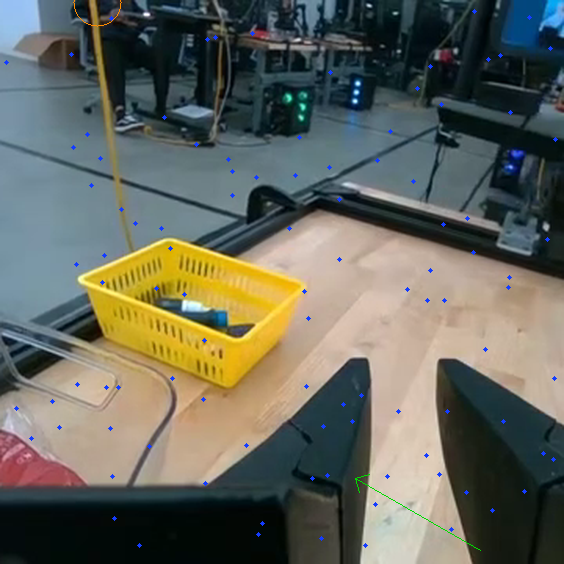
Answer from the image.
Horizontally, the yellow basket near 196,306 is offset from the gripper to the left.
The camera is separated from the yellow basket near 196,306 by 459mm.
